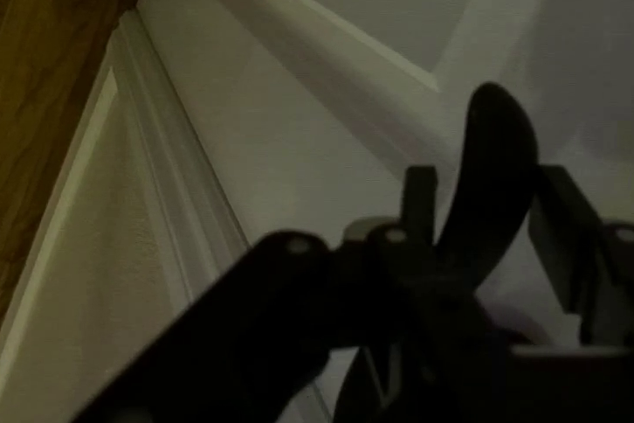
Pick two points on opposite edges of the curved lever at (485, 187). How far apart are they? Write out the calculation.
Actual span: about 2.0 cm
Endpoints: (457, 181), (532, 198)
Span in the image = sqrt((532 - 457)^2 + (198 - 181)^2) = 77 px
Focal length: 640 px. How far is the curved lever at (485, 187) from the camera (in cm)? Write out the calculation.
Depth = focal length * actual span / span in the image = 640 * 2.0 / 77 = 16.6 cm
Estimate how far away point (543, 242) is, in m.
0.159
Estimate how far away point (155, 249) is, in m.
0.553
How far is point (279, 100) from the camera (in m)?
0.433
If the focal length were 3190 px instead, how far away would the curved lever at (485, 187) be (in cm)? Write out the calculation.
Depth = focal length * actual span / span in the image = 3190 * 2.0 / 77 = 82.9 cm
